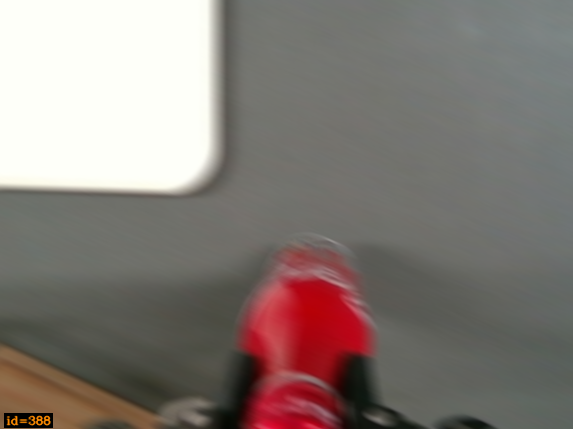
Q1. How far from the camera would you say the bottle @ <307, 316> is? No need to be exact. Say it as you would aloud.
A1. Sixteen centimetres.

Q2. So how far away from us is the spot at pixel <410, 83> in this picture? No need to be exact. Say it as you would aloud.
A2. Thirty-three centimetres.

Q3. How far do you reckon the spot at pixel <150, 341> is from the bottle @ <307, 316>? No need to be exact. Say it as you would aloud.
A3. Twenty-four centimetres.

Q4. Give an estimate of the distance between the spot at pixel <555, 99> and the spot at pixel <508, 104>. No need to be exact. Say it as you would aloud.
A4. Three centimetres.

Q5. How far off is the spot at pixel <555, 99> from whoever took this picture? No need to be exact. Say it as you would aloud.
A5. Thirty-two centimetres.

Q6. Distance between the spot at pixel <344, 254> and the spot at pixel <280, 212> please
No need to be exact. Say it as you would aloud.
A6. Ten centimetres.

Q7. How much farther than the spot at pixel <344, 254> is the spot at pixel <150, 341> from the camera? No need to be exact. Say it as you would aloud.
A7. Eleven centimetres.

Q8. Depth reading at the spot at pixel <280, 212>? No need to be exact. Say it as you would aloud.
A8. Thirty-five centimetres.

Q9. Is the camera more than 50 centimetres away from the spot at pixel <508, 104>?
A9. No.

